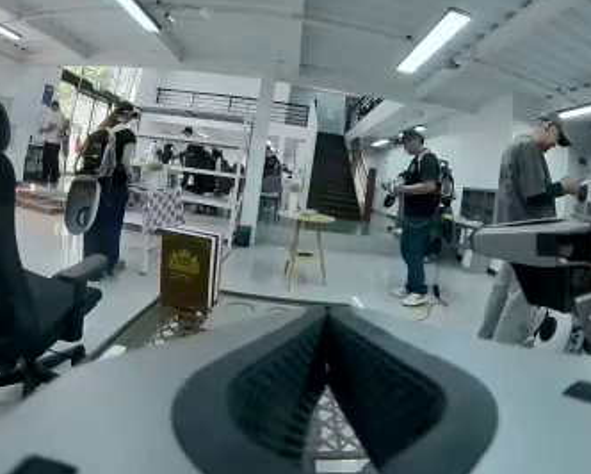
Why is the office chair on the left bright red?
The office chair on the left is actually black.
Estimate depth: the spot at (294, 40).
Estimated at 2.62m.
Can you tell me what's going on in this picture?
A wide-angle view from a gripper shows a bright indoor workspace where several people, some wearing caps and backpacks, are standing around among furniture and equipment.
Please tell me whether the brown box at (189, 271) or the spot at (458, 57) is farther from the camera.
The spot at (458, 57) is further away.
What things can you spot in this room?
I can see people, a black office chair, a dark brown book-like object with a gold emblem, a small table, white shelves, a staircase, a pillar and ceiling lights.
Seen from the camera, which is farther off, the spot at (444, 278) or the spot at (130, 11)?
The spot at (444, 278) is the more distant one.
